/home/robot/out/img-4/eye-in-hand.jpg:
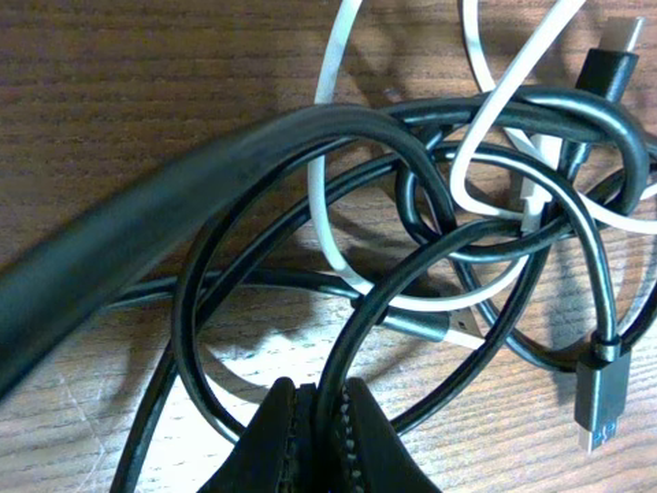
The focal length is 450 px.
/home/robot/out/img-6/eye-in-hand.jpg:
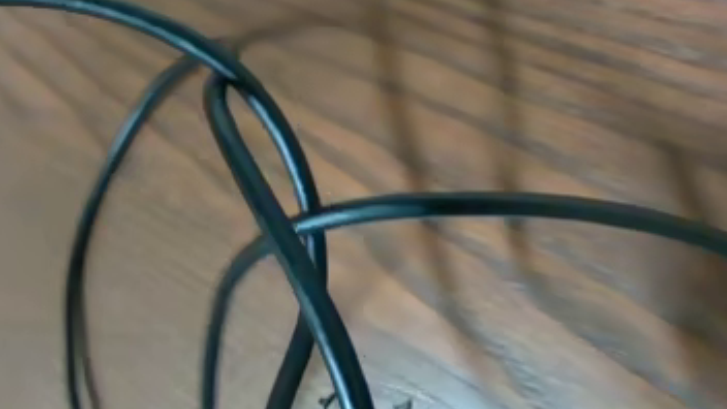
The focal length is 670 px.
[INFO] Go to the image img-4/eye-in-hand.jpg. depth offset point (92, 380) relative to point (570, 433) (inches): -2.5
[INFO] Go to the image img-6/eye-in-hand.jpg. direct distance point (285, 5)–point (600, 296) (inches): 5.4
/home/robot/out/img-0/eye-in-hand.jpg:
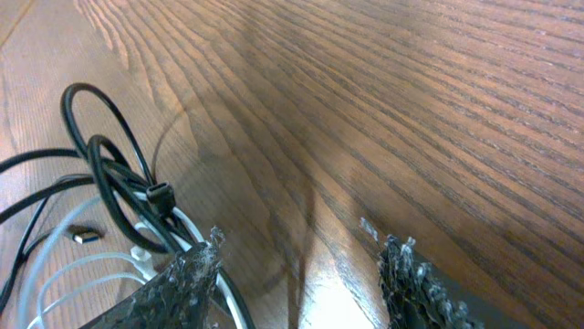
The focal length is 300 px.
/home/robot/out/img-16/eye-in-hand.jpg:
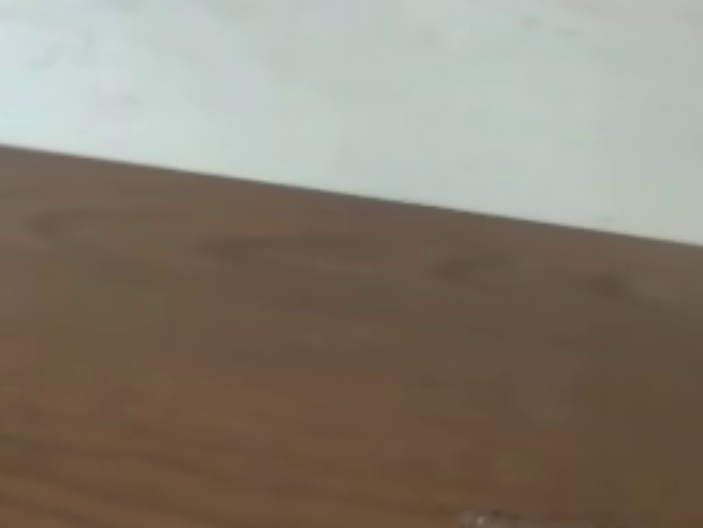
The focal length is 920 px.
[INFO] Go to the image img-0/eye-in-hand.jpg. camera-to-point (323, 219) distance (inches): 5.7
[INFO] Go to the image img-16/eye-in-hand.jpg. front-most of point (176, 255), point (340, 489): point (340, 489)
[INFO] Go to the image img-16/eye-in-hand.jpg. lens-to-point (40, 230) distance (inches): 20.7
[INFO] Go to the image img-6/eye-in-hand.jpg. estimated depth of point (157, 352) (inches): 8.9
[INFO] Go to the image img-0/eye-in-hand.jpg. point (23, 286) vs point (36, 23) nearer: point (23, 286)
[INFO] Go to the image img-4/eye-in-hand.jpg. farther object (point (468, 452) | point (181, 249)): point (468, 452)
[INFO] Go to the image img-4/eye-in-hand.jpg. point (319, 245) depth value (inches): 4.2
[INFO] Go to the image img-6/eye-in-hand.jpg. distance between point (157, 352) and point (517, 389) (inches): 5.0
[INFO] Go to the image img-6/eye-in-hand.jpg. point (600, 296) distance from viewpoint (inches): 6.2
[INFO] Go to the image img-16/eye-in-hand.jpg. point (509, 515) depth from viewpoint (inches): 13.7
